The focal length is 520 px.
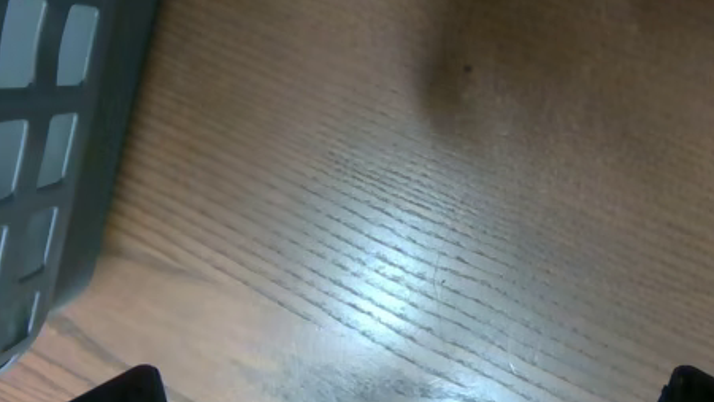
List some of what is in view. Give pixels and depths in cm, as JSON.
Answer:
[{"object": "desk", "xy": [532, 169], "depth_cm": 19.5}]

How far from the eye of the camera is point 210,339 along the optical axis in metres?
0.25

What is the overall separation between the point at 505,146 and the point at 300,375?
13.9 centimetres

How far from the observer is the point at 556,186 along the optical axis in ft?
0.64

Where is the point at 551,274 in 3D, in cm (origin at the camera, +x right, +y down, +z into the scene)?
(7.9, 2.9, 20.0)

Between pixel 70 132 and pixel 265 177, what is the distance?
72 millimetres

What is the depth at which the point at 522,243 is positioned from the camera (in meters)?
0.20

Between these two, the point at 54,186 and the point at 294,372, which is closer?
the point at 54,186

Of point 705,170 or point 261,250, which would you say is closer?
point 705,170

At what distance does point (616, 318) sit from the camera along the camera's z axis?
197 millimetres

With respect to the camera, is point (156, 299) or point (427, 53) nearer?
point (427, 53)

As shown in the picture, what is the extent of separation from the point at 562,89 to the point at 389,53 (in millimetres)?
67

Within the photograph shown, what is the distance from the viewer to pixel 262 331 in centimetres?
24.1

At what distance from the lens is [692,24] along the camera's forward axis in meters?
0.17

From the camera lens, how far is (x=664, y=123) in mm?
179

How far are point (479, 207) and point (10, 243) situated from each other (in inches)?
6.51

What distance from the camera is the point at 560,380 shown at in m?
0.21

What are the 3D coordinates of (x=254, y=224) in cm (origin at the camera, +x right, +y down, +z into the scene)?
(-4.4, 1.1, 23.1)
